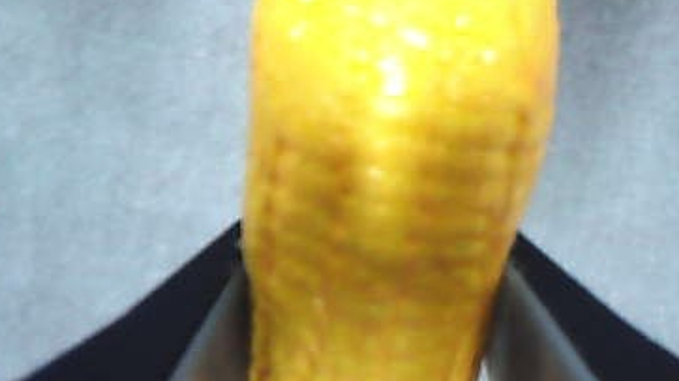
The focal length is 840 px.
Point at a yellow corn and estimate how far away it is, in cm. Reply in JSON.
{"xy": [406, 15], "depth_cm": 9.6}
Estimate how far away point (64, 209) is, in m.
0.292
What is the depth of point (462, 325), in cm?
11.0
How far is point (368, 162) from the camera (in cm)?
9.8
